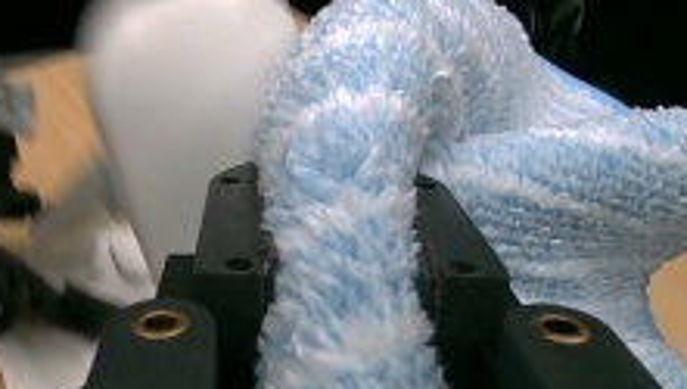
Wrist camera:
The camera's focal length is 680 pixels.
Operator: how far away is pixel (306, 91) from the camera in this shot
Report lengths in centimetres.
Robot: Around 9.3 centimetres.
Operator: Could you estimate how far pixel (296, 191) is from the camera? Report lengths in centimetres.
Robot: I'd say 8.7 centimetres.
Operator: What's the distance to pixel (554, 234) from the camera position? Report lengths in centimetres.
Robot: Roughly 12.2 centimetres.
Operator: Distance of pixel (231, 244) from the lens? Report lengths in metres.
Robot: Depth: 0.082 metres.
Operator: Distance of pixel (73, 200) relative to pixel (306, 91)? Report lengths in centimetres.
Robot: Estimated: 31.7 centimetres.
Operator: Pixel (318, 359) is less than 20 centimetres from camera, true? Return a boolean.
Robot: True
